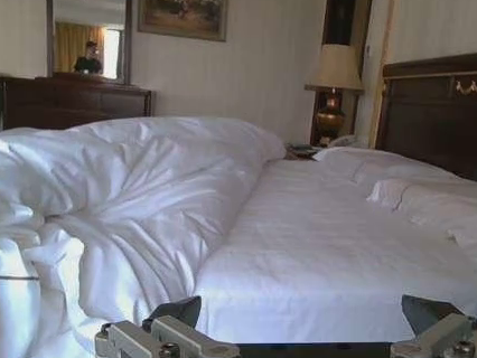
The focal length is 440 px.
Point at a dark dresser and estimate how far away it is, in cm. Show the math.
Position in the image: (41, 103)
Edge pixels: (3, 103), (151, 101)
Span in the image = sqrt((151 - 3)^2 + (103 - 101)^2) = 148 px
True span ≈ 114.4 cm
Distance = focal length * true span / span in the image = 440 * 114.4 / 148 = 340.1 cm
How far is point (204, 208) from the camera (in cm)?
99.2
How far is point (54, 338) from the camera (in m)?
0.718
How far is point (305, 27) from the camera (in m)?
4.210
